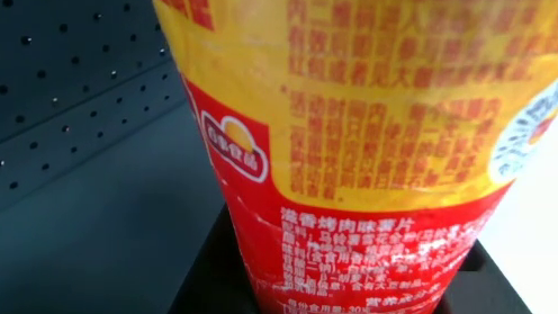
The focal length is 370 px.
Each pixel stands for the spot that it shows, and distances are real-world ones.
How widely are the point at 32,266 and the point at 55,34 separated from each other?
6.27 inches

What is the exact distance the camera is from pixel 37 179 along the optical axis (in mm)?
299

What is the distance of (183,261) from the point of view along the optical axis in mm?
276

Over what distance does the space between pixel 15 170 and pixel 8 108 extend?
5.1 cm

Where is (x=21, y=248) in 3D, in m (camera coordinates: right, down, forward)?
(-0.182, 0.065, 0.267)

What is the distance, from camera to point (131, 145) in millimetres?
344

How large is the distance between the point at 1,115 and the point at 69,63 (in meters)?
0.056

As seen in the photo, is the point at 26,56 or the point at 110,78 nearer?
the point at 26,56

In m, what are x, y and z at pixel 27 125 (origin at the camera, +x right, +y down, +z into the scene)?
(-0.179, -0.022, 0.273)

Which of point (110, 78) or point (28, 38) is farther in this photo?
point (110, 78)

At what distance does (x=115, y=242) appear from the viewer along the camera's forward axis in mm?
280

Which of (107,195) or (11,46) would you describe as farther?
(107,195)

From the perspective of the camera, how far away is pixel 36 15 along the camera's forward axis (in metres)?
0.241

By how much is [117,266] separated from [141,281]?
0.022m

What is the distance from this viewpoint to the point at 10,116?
0.261m

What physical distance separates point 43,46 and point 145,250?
155mm

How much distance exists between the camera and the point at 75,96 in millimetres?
293

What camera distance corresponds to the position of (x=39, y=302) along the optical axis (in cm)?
24.5

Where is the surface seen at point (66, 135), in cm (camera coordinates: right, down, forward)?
(-16.9, -1.7, 30.4)

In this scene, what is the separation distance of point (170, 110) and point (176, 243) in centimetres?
15.3

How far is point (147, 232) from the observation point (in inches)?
11.37
